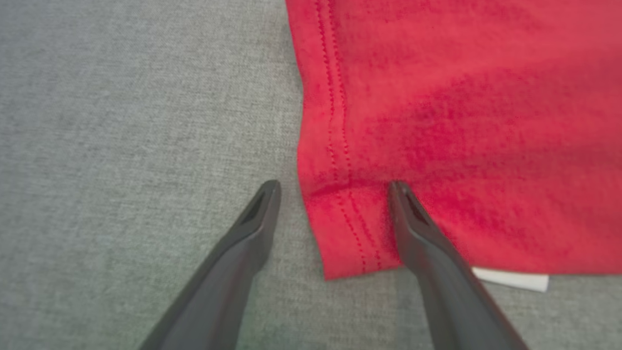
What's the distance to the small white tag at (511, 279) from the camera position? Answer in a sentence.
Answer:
From the look of it, the small white tag at (511, 279) is 87 mm from the camera.
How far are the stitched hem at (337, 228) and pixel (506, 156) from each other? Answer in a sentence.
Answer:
The distance from the stitched hem at (337, 228) to pixel (506, 156) is 64 mm.
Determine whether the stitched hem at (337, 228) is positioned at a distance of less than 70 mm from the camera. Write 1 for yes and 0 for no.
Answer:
0
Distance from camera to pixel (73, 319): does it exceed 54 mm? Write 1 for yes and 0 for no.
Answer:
1
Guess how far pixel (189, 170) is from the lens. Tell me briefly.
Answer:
The camera is separated from pixel (189, 170) by 104 mm.
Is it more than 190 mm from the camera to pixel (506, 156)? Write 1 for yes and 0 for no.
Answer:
0
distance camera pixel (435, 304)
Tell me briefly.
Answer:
Looking through the camera, pixel (435, 304) is about 67 mm away.
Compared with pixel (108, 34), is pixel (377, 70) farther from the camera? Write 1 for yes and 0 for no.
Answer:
0
